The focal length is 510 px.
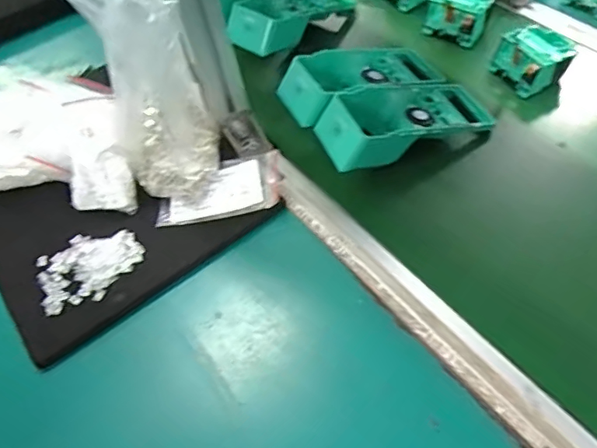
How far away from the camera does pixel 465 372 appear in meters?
0.39

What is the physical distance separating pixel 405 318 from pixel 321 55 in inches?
13.85

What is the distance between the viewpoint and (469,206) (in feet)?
1.95

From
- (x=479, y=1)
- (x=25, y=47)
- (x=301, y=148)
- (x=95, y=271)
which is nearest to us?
(x=95, y=271)

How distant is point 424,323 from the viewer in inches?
16.56

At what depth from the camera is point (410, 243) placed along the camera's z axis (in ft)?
1.95

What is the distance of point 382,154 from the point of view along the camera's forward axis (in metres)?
0.52

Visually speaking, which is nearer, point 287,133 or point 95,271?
point 95,271

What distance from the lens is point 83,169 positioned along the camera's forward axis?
0.52m

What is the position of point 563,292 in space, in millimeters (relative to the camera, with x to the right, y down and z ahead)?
(339, 87, 610)

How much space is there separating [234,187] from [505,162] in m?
0.31

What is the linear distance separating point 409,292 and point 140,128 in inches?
12.79

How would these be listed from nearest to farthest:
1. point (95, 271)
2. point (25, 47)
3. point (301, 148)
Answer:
1. point (95, 271)
2. point (301, 148)
3. point (25, 47)

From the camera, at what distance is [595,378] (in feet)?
1.97

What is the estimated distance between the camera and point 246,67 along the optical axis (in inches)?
25.58

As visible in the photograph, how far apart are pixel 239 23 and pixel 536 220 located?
456 mm

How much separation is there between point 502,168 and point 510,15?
0.27m

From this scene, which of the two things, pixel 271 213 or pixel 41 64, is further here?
pixel 41 64

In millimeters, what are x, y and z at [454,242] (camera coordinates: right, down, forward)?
(192, 23, 605)

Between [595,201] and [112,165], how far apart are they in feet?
1.77

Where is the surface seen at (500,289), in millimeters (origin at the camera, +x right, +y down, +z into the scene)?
(259, 84, 622)

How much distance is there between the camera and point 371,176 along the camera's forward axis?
0.53m

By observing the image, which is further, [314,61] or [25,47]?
[25,47]
